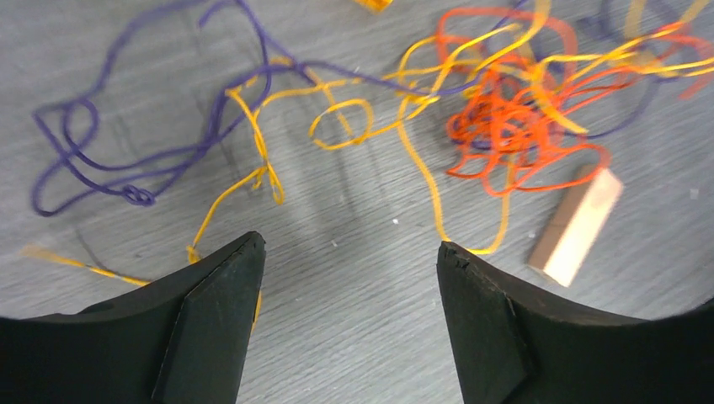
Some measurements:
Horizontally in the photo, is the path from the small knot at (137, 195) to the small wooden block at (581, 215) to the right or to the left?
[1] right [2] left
[1] right

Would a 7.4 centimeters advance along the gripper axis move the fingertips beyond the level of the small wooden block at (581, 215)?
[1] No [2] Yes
[2] Yes

